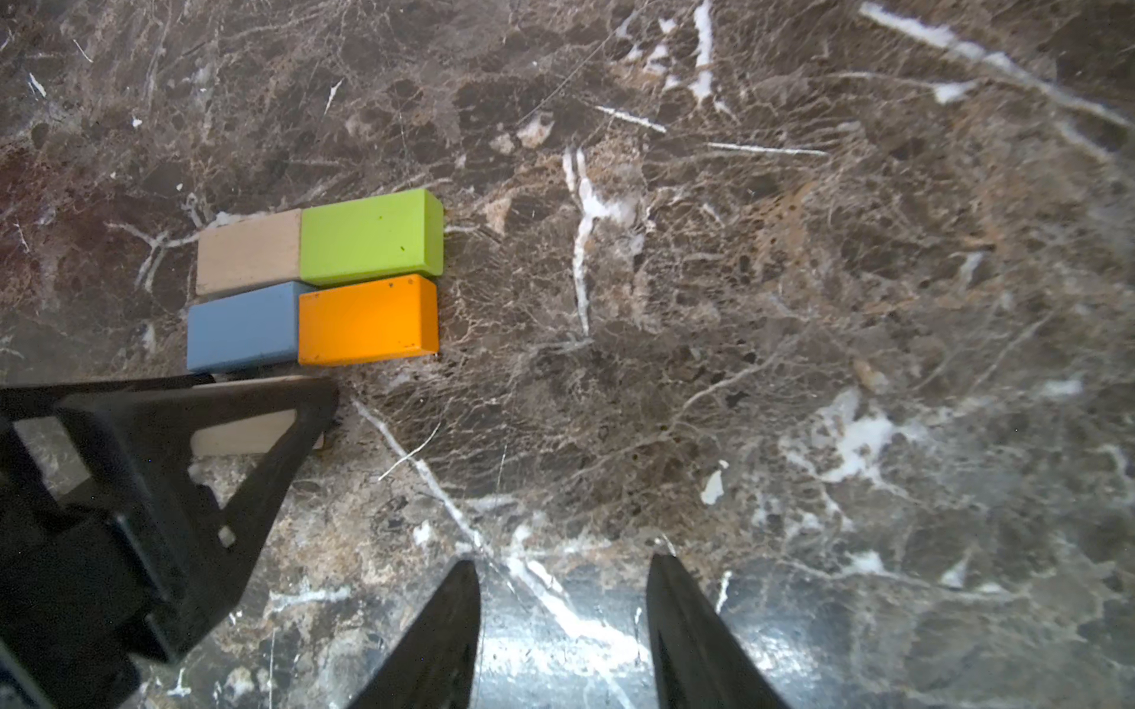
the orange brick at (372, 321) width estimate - 3 centimeters
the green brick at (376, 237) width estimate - 3 centimeters
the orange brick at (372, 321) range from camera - 16 centimeters
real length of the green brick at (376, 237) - 6 centimeters
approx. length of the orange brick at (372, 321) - 6 centimeters
